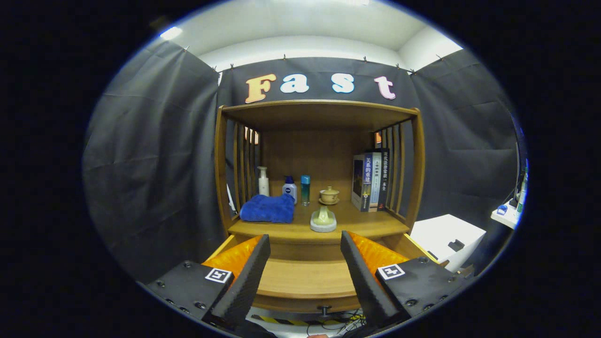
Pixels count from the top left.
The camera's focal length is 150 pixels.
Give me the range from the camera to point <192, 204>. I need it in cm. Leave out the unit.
86.0

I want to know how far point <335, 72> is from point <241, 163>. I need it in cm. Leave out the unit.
105.5

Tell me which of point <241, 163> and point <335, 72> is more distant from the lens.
point <335, 72>

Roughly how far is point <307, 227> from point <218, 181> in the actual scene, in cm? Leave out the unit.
31.3

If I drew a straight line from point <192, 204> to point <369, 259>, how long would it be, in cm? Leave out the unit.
119.2

